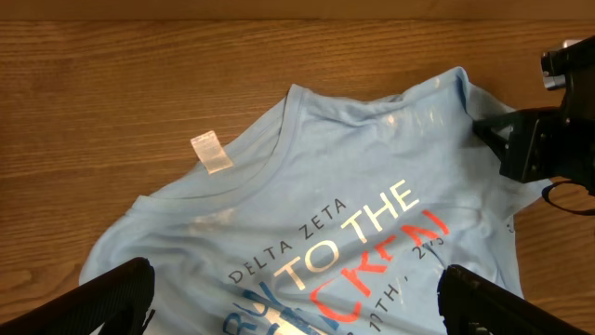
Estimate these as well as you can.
depth reading for the spot at pixel (69,149) (cm)	30.0
camera proximity the spot at pixel (467,113) vs the spot at pixel (95,232)	spot at pixel (95,232)
the spot at pixel (373,56) z distance from camera (cm)	38.4
est. distance the spot at pixel (69,149) to the spot at pixel (95,232) (cm)	8.8
measured distance the spot at pixel (200,193) to the spot at pixel (558,268) (cm)	43.8
